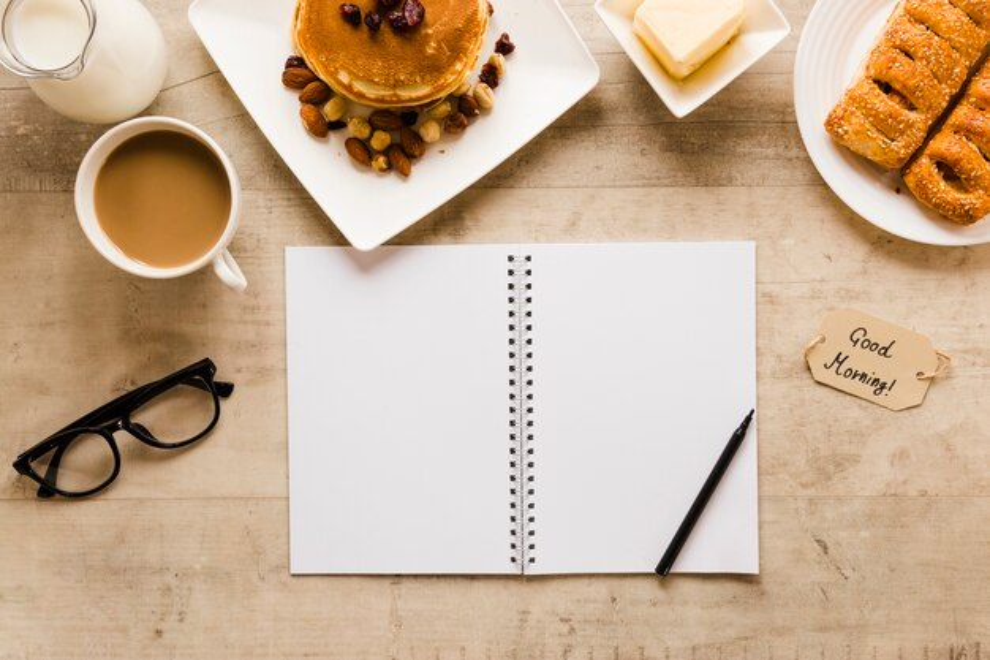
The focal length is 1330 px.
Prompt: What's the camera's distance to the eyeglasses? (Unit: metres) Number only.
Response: 0.853

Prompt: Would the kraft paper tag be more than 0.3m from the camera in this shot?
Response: Yes.

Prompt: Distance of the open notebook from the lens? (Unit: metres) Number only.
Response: 0.849

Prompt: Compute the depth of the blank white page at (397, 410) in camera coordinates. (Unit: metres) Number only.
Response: 0.850

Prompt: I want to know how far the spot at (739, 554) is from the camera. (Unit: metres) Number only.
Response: 0.848

